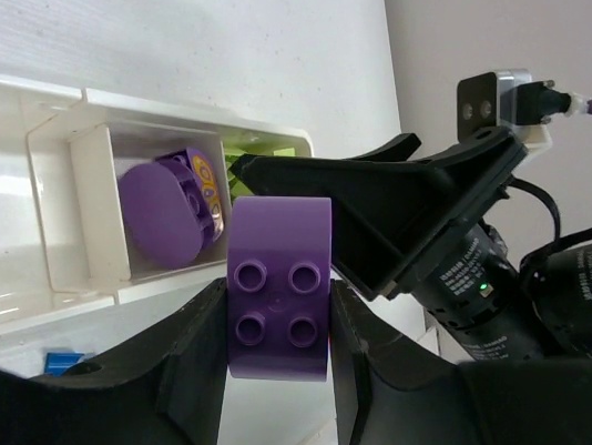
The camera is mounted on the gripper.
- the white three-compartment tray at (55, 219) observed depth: 23.7 cm
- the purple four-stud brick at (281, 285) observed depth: 13.3 cm
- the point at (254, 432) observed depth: 35.0 cm
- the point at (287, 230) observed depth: 13.6 cm
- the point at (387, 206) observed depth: 20.6 cm
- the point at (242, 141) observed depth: 31.7 cm
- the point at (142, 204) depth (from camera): 25.6 cm
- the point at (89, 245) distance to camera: 24.5 cm
